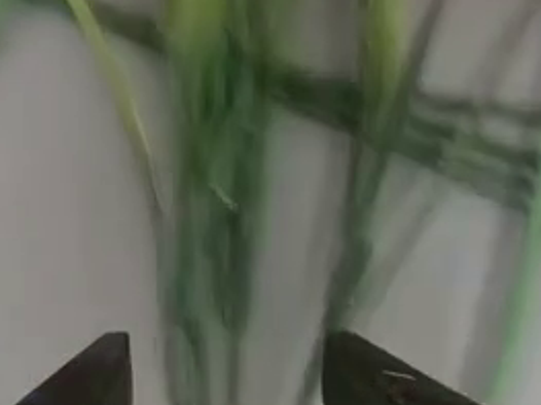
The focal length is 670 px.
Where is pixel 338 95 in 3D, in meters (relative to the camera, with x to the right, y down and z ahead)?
(0.016, -0.026, 0.170)

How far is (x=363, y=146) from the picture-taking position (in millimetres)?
171

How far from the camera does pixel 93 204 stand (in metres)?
0.168

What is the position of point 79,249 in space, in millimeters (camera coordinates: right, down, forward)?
(-50, 12, 168)

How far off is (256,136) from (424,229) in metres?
0.048

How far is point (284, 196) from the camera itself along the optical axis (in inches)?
6.70

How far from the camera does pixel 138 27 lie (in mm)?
168

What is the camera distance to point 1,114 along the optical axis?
0.166m

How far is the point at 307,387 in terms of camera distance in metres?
0.171

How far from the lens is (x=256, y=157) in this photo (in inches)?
6.63

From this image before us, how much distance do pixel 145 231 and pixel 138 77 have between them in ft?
0.129

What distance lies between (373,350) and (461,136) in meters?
0.088

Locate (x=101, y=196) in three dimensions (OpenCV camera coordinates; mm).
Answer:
(-44, -2, 168)

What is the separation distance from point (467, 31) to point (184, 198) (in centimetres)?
8.0

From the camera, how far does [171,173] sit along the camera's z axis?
0.552 feet

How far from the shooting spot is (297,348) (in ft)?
0.561

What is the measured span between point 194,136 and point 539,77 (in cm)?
8.4
